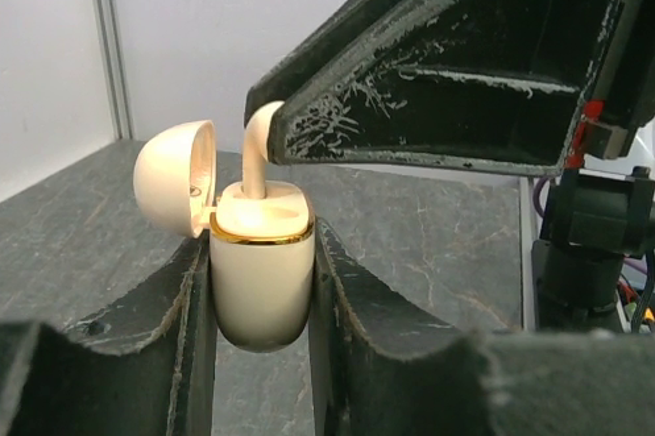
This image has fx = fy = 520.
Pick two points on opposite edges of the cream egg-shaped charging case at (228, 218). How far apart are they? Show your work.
True span ≈ 5.6 cm
Opposite edges: (199, 122), (268, 350)
Span in the image = √((268 - 199)² + (350 - 122)²) = 238 px
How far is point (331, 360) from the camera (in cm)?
8.6
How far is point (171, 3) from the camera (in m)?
0.894
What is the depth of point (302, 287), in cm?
10.7
